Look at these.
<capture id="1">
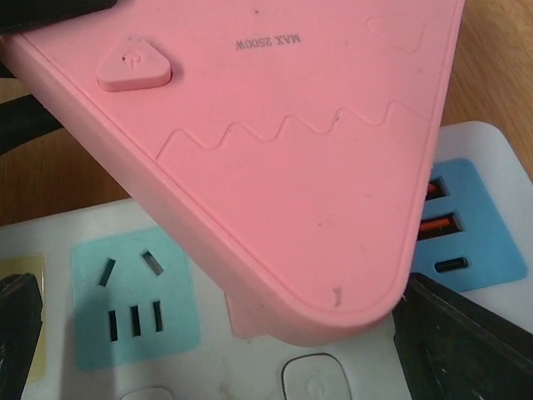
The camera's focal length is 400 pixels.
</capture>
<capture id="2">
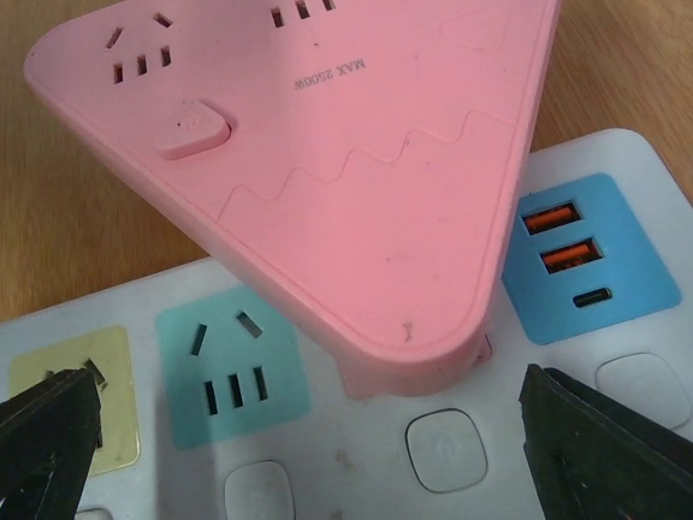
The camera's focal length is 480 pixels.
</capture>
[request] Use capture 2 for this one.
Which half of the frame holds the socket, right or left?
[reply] left
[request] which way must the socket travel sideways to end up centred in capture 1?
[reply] right
